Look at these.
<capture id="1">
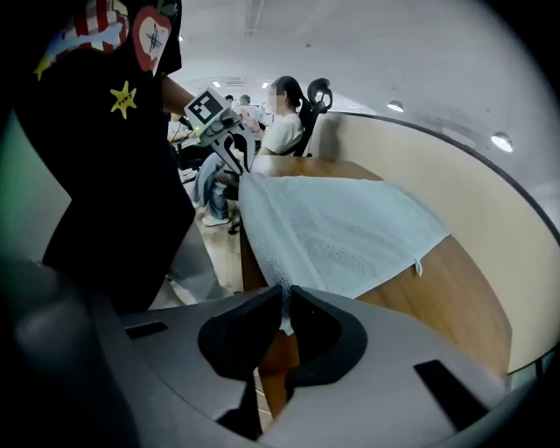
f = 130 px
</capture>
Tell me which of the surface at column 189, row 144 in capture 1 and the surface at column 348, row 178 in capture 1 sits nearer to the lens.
The surface at column 348, row 178 in capture 1.
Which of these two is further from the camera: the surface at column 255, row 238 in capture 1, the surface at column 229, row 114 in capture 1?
The surface at column 229, row 114 in capture 1 is deeper.
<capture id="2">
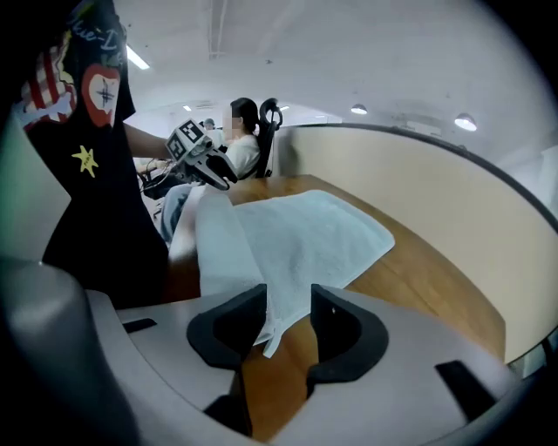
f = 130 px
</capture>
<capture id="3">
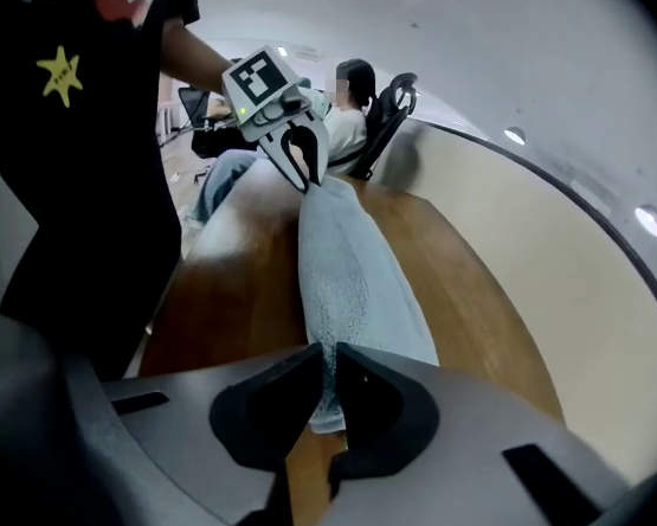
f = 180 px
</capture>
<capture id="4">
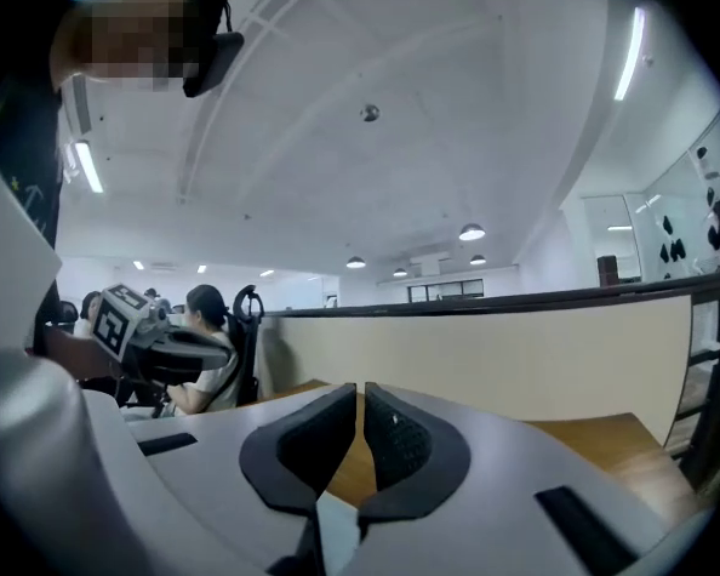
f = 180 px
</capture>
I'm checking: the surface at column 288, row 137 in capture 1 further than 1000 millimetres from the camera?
No.
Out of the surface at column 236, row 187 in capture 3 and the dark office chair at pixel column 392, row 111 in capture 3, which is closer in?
The surface at column 236, row 187 in capture 3 is the nearer one.
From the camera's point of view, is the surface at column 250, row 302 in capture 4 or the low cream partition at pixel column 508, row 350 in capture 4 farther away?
The surface at column 250, row 302 in capture 4 is further away.
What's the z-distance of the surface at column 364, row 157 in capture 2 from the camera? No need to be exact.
The camera is 403 millimetres from the surface at column 364, row 157 in capture 2.
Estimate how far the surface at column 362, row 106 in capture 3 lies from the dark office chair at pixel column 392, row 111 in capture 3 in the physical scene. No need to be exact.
It comes to 179 millimetres.
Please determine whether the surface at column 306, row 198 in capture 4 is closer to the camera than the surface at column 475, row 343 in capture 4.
No.
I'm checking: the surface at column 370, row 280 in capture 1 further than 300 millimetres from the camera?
No.
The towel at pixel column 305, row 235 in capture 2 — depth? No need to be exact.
It's roughly 265 millimetres from the lens.
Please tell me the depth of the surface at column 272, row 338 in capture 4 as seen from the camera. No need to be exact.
Roughly 887 millimetres from the viewpoint.
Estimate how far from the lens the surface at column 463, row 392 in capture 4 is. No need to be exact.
The depth is 360 millimetres.
